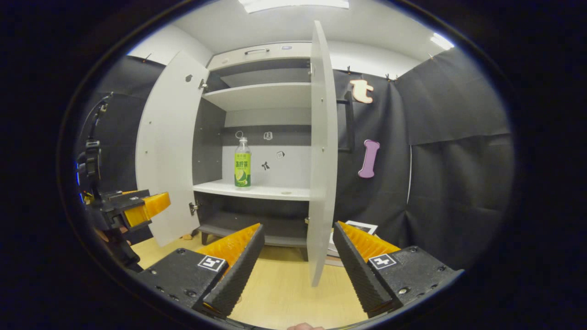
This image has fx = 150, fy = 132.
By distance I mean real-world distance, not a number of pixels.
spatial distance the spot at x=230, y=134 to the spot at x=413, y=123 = 48 in
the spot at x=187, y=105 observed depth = 15 in
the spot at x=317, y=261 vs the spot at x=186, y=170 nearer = the spot at x=317, y=261
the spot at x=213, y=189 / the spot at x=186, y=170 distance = 5 in
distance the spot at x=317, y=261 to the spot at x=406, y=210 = 42 in
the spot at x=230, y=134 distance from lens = 28 in
